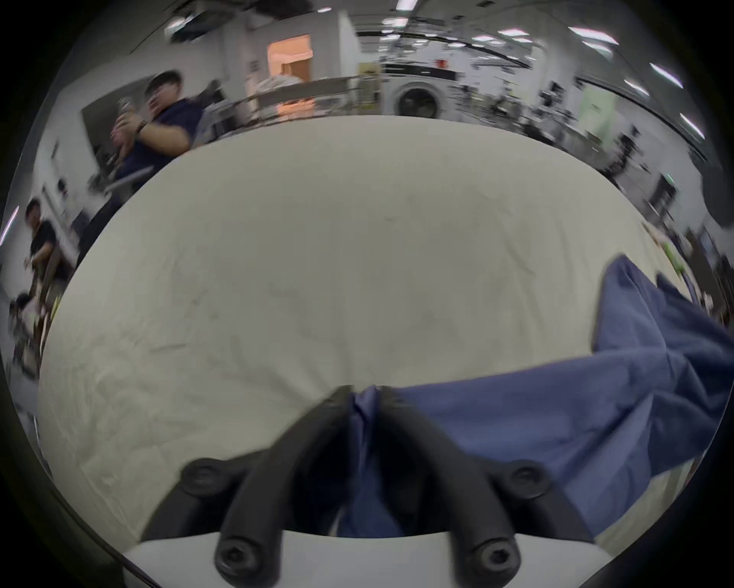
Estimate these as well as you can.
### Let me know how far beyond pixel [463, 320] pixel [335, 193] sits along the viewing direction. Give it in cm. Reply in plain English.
My estimate is 8.6 centimetres.

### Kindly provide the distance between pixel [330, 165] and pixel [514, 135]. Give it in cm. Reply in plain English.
About 73.4 centimetres.

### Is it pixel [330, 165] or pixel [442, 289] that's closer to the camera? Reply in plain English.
Pixel [442, 289] is the nearer one.

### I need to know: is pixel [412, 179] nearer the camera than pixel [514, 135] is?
yes

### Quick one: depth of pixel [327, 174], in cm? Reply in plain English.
Approximately 25.2 centimetres.

